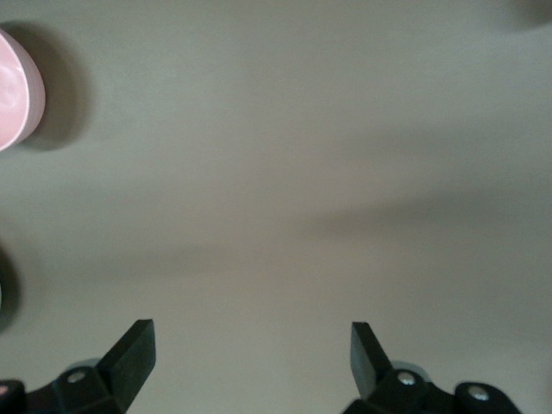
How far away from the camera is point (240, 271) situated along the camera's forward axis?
42.5 cm

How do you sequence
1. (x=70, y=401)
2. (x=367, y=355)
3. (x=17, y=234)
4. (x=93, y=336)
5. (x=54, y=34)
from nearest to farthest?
(x=70, y=401)
(x=367, y=355)
(x=54, y=34)
(x=17, y=234)
(x=93, y=336)

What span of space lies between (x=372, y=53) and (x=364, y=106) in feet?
0.178

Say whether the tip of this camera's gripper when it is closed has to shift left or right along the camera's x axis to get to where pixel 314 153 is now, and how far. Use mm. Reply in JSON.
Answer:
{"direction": "right", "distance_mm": 52}

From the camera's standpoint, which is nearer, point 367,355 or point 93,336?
point 367,355

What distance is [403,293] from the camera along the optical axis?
1.390 ft

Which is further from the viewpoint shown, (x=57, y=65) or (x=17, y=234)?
(x=17, y=234)

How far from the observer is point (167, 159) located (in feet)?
1.277

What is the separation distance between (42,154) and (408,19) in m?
0.437

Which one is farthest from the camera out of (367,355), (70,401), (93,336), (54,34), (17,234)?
(93,336)

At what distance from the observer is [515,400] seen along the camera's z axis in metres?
0.465

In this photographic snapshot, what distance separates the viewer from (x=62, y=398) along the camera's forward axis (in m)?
0.095

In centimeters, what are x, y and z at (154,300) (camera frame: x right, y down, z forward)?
(-16.5, 12.3, 44.4)

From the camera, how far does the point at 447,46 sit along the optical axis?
34.3 centimetres

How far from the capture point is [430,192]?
15.23 inches

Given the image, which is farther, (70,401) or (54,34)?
(54,34)

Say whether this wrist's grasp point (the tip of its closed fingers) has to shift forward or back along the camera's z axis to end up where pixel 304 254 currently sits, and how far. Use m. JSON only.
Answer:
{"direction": "forward", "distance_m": 0.250}

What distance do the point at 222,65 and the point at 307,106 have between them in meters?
0.102

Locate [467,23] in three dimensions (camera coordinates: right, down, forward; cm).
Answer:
(19.3, -18.8, 33.7)

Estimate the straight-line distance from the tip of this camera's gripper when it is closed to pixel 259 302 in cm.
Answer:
28.0

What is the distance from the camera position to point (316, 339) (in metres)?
0.448

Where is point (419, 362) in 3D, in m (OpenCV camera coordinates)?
(0.194, 0.211, 0.453)

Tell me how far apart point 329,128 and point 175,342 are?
35.2 centimetres

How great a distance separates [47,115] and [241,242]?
0.885 ft

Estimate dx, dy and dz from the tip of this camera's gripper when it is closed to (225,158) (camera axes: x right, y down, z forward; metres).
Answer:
(-0.050, -0.118, 0.222)

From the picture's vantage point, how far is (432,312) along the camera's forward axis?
0.430 m

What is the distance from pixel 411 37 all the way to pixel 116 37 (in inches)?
12.31
